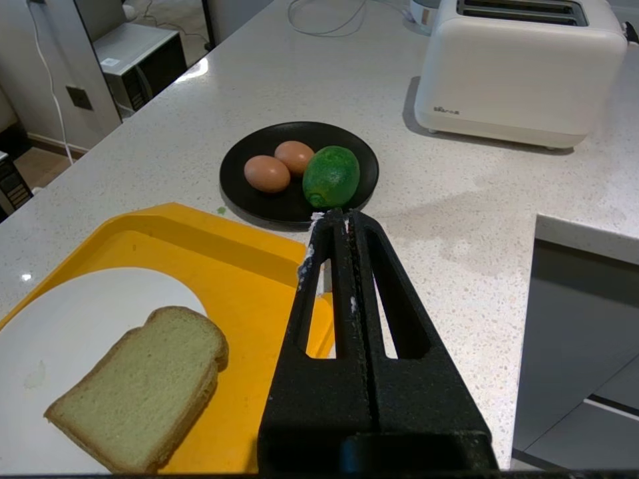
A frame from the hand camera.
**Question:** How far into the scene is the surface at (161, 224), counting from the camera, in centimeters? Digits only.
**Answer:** 48.3

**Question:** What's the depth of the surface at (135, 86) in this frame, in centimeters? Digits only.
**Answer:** 206.8

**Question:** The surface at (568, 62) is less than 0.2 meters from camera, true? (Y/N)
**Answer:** N.

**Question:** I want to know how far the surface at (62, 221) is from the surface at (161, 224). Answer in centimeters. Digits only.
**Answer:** 13.8

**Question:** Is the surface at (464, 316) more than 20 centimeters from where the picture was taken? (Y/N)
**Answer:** Y.

